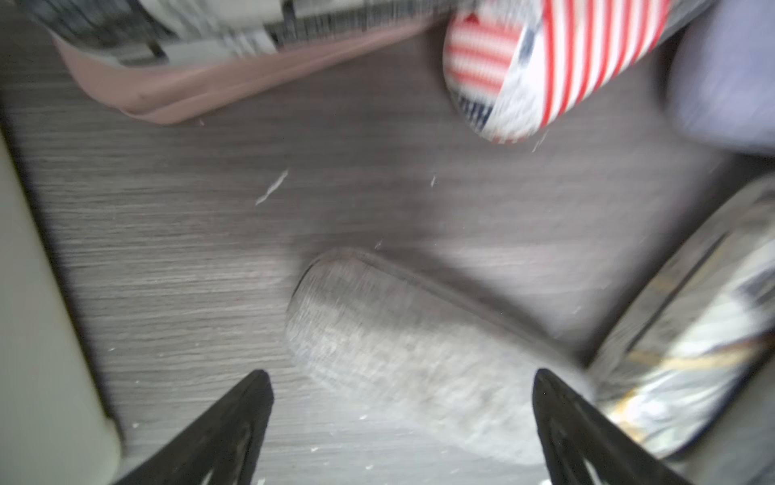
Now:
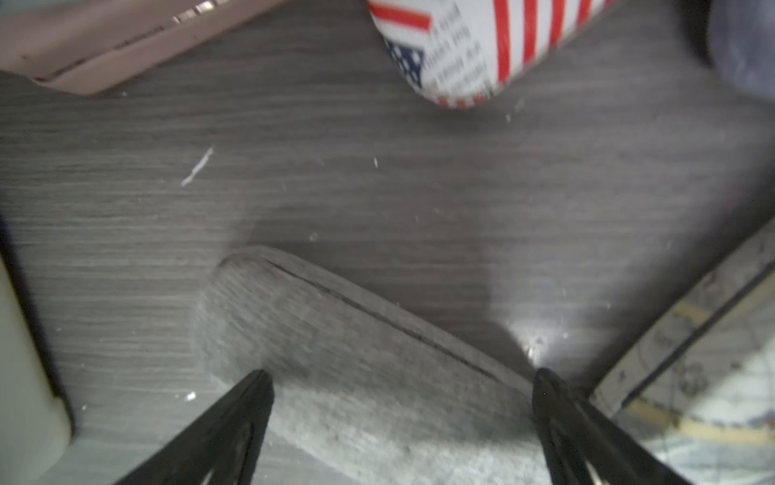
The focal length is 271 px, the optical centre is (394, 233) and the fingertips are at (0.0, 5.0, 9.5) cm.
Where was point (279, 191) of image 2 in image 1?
[348, 208]
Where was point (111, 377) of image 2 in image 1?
[169, 390]
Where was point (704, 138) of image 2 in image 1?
[663, 165]
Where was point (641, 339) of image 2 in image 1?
[628, 308]
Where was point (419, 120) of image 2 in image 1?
[468, 150]
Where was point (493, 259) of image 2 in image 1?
[522, 256]
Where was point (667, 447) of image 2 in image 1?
[654, 379]
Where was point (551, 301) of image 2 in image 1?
[563, 286]
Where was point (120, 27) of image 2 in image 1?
[234, 76]
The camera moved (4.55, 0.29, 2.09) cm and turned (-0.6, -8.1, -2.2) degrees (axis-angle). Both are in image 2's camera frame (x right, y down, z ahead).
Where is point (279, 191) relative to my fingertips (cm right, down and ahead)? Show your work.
Match in image 1: (348, 208)
Lens distortion: small
Without the rotation = (348, 208) rotated by (0.6, 8.1, 2.2) degrees = (388, 204)
Shift in x = 388 − 279 = 109 px
Pixels from centre = 388 − 394 = -6 px
Depth = (focal length × move right − pixels from centre × move ahead) ÷ shift = (271 × 4.55 − (-6) × 2.09) ÷ 109 = (1233.05 − (-12.54)) ÷ 109 = 1245.59 ÷ 109 = 11.4 cm
Right of the camera ≈ -4.9 cm
Down from the camera ≈ -1.6 cm
Offset = (right, down, depth) − fingertips = (-4.9, -1.6, 11.4) − (0.0, 5.0, 9.5) = (-4.9, -6.6, 1.9) cm
If I closed now, would that point be between the fingertips? no
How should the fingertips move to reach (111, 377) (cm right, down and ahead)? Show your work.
Match in image 1: (169, 390)
Lens distortion: small
Without the rotation = (169, 390) rotated by (0.6, 8.1, 2.2) degrees = (223, 364)
Shift in x = 223 − 111 = 112 px
Pixels from centre = 223 − 394 = -171 px
Depth = (focal length × move right − pixels from centre × move ahead) ÷ shift = (271 × 4.55 − (-171) × 2.09) ÷ 112 = (1233.05 − (-357.39)) ÷ 112 = 1590.44 ÷ 112 = 14.2 cm
Right of the camera ≈ -14.9 cm
Down from the camera ≈ 7.1 cm
Offset = (right, down, depth) − fingertips = (-14.9, 7.1, 14.2) − (0.0, 5.0, 9.5) = (-14.9, 2.1, 4.7) cm
If I closed now, would that point be between the fingertips? no
